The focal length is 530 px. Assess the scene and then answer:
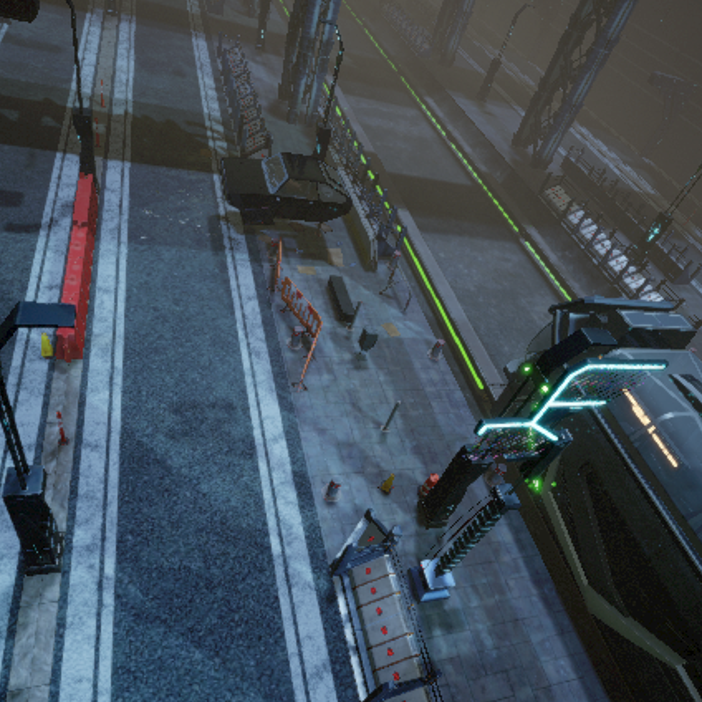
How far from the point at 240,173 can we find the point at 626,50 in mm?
37377

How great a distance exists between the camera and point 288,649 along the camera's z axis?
354 inches

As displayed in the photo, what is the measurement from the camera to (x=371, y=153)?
26303 mm

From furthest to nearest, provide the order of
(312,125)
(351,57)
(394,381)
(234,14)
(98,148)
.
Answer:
(351,57)
(234,14)
(312,125)
(98,148)
(394,381)

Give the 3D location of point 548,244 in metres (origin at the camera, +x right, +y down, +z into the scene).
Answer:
(9.44, -5.01, 25.48)

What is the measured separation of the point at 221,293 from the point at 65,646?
9.54m

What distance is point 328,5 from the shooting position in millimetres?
22196

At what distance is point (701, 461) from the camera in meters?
11.1

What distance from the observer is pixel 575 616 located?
1193 cm

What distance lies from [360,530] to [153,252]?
10217 mm

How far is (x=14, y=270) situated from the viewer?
13815 millimetres

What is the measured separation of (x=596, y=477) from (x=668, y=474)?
1.55 metres

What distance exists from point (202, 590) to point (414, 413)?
6900mm

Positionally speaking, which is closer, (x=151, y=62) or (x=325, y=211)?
(x=325, y=211)

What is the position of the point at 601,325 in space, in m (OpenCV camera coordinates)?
(5.27, -0.51, 11.10)

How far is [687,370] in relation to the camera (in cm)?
1931

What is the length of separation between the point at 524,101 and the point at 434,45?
8142mm

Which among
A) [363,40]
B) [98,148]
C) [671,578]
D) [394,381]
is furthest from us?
[363,40]

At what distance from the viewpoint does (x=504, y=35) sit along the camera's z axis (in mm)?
54827

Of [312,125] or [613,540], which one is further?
[312,125]

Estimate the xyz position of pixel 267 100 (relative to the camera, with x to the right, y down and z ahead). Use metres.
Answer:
(-4.01, -11.98, 26.42)

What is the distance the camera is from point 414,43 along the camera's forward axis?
40.7 m

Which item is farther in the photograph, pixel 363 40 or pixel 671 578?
pixel 363 40
